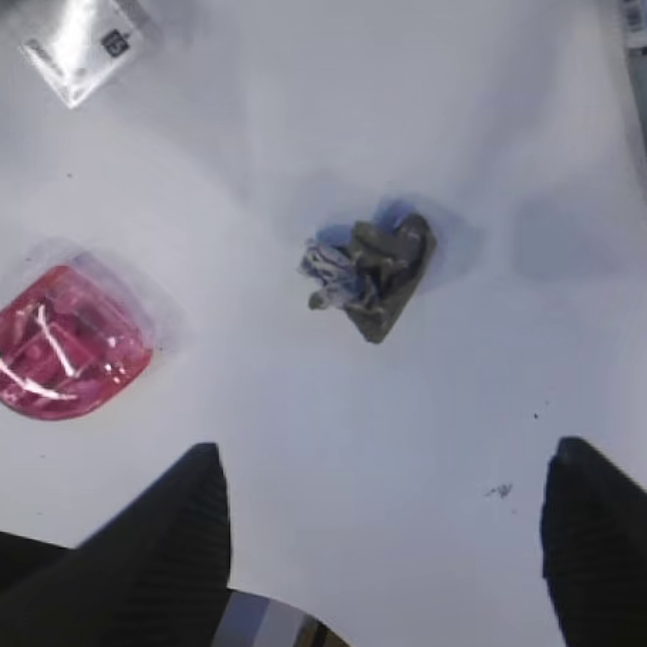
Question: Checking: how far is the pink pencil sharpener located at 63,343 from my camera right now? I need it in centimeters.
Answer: 18.7 cm

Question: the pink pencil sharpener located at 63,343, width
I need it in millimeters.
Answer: 42 mm

